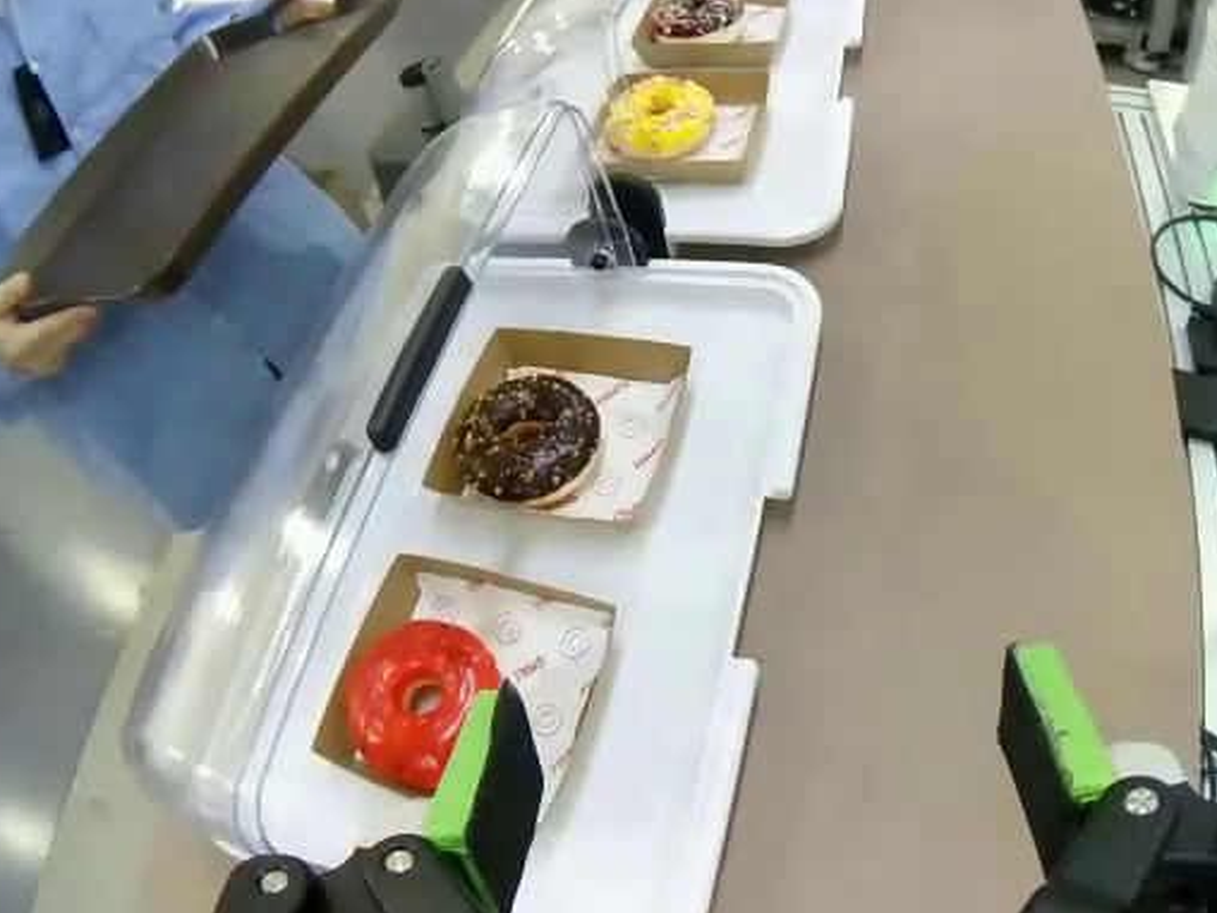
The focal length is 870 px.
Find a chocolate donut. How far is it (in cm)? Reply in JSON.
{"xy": [528, 442], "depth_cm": 52.9}
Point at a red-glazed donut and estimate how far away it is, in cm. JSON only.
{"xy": [406, 744], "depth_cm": 41.7}
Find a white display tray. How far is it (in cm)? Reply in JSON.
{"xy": [612, 904], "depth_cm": 38.7}
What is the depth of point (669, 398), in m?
0.550
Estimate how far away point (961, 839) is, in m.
0.387
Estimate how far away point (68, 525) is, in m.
1.711
